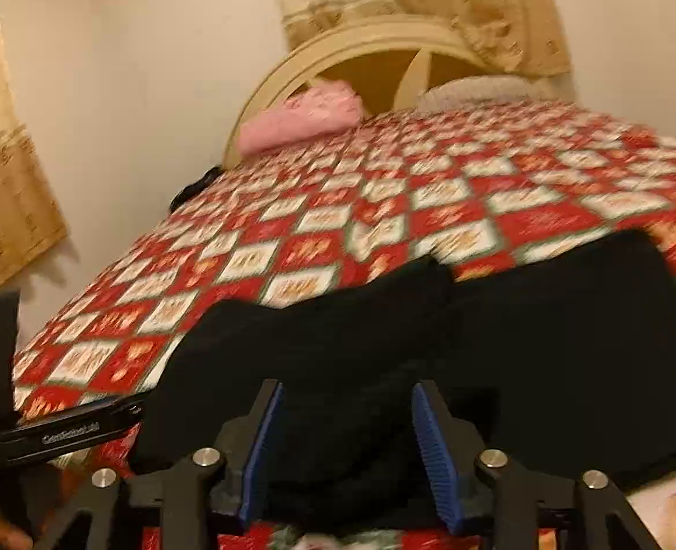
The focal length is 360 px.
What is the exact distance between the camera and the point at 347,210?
0.54 metres

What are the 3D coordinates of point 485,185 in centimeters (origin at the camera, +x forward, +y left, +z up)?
(46.4, -20.6, 12.8)

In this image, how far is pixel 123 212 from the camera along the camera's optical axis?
5.847 feet

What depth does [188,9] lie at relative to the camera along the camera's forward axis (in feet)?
5.23

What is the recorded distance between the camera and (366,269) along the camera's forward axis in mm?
362

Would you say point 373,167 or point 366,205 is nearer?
point 366,205

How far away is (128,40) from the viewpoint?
5.588ft

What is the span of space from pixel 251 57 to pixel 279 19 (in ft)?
0.91

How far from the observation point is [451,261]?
0.29m

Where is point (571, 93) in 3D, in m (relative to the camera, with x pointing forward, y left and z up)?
(1.454, -1.252, 1.011)

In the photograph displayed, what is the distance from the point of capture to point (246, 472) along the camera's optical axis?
2.81 inches

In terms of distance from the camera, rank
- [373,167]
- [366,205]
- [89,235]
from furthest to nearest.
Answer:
1. [89,235]
2. [373,167]
3. [366,205]

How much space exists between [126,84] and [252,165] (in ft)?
4.40

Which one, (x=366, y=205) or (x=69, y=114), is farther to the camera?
(x=69, y=114)

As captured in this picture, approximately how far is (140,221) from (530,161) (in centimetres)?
206.2

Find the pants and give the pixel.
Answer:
[545, 348]

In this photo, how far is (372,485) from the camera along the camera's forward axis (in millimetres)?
139

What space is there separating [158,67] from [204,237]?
1908 mm
